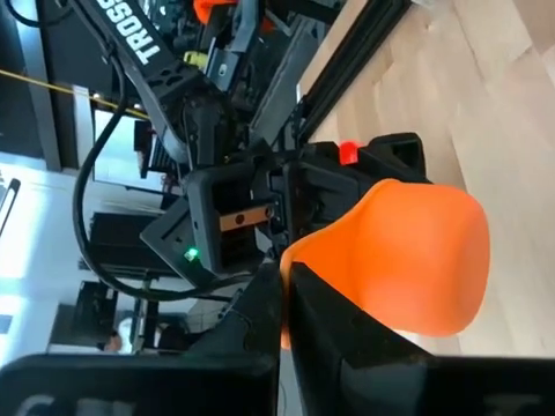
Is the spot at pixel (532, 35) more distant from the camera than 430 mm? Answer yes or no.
No
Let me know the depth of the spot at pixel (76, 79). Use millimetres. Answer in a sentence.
The spot at pixel (76, 79) appears at a camera distance of 3297 mm.
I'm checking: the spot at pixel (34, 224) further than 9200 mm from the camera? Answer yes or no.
No
